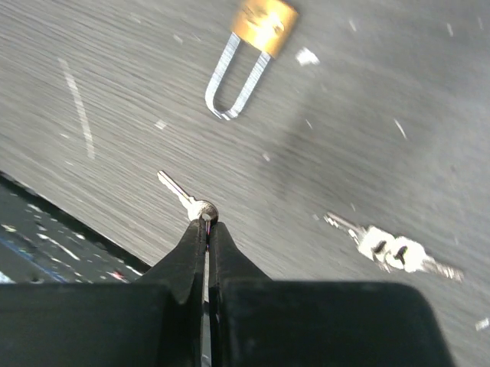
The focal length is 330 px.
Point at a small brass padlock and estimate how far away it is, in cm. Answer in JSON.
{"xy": [266, 17], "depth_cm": 18.0}
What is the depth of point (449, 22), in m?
0.159
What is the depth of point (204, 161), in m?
0.230
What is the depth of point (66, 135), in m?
0.272
